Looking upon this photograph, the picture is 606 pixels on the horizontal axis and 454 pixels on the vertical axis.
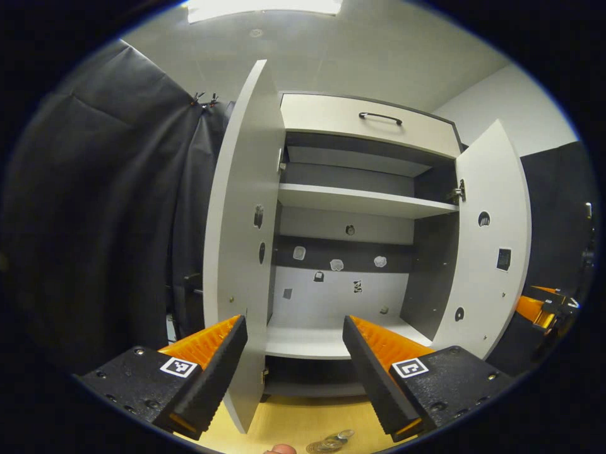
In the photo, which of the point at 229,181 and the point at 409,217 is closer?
the point at 229,181

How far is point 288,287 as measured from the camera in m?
0.65

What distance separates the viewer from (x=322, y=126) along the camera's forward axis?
40.2 cm

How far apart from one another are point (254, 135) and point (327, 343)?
54.4 centimetres

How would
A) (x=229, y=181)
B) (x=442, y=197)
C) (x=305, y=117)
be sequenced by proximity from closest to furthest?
(x=229, y=181) < (x=305, y=117) < (x=442, y=197)

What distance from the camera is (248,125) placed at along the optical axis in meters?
0.18

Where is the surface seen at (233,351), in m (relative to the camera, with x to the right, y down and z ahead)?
(-0.043, 0.090, 0.100)

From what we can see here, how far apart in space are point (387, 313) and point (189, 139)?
3.535 ft

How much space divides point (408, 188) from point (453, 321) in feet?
1.70

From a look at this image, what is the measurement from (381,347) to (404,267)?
63.5 centimetres

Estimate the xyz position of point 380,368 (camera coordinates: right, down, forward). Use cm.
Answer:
(3.8, 7.6, 6.8)

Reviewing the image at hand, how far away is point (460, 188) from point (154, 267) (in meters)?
0.94

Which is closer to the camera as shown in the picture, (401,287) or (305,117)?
(305,117)

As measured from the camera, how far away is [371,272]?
2.105 feet

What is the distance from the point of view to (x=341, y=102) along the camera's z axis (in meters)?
0.41

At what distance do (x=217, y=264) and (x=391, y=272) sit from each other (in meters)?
0.63

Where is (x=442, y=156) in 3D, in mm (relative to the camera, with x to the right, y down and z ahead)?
(373, -215, 412)

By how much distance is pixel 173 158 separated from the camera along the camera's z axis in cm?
58.1

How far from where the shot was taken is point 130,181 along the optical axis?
40.4 centimetres

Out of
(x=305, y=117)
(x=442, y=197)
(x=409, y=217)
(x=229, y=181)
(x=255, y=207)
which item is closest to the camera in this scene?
(x=229, y=181)

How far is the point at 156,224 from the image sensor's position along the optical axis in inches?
21.04

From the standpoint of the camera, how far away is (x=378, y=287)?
0.64 m

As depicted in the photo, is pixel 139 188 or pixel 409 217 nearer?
pixel 139 188
